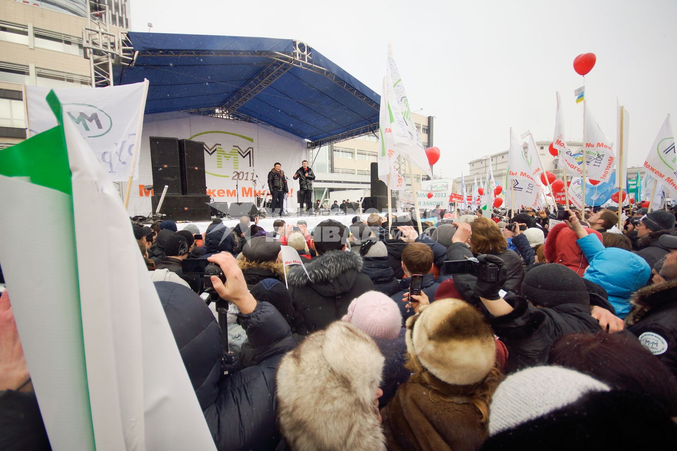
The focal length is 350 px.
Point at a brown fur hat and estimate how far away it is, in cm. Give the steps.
Pixel: (451, 341)
Opposite edges: (415, 315), (489, 370)
Apparent size = √((489 − 415)² + (370 − 315)²) = 92 px
Real size ≈ 25.1 cm
Distance = focal length × real size / apparent size = 350 × 25.1 / 92 = 95.5 cm
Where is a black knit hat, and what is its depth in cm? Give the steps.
Pixel: (554, 286)
Opposite edges: (523, 282), (587, 291)
Apparent size = √((587 − 523)² + (291 − 282)²) = 65 px
Real size ≈ 25.1 cm
Distance = focal length × real size / apparent size = 350 × 25.1 / 65 = 135.2 cm
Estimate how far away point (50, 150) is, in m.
0.591
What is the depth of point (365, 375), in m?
0.890
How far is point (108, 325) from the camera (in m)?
0.599
